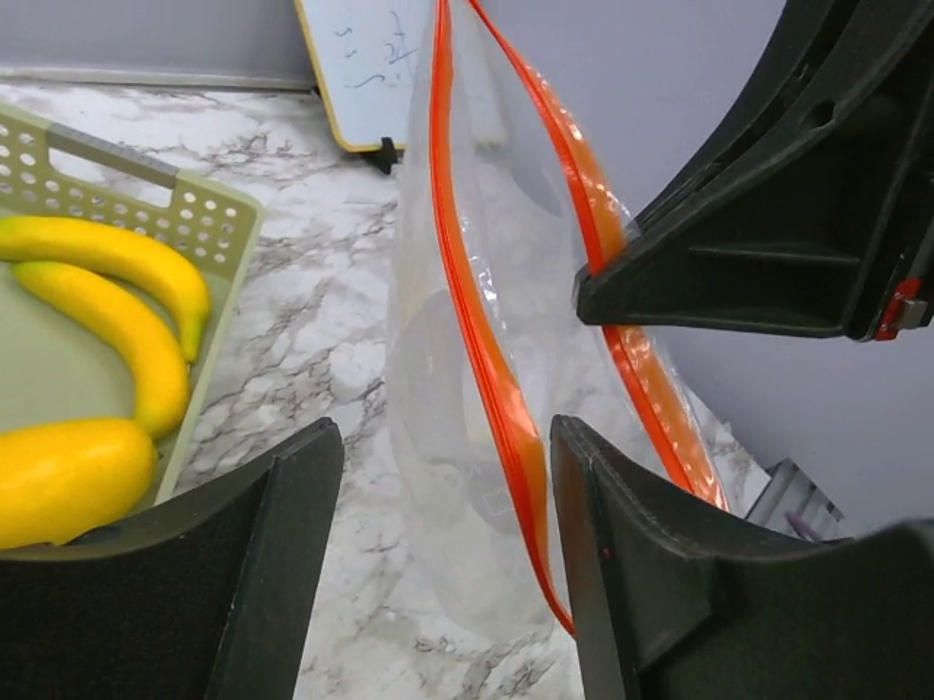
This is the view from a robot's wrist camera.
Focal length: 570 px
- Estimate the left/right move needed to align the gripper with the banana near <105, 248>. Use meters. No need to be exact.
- Roughly 0.25 meters left for the banana near <105, 248>.
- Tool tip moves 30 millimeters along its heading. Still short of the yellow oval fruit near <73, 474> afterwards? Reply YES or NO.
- YES
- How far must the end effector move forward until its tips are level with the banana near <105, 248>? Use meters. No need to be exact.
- Roughly 0.23 meters.
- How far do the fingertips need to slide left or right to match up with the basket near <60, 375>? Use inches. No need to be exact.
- Should be 10 inches left.
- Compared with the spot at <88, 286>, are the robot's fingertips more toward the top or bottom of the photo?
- The robot's fingertips are nearer the bottom of the photo than the spot at <88, 286>.
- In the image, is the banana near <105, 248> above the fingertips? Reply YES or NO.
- YES.
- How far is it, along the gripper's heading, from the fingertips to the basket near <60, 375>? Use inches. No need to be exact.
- 6 inches from the fingertips.
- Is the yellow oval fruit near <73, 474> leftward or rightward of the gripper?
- Left!
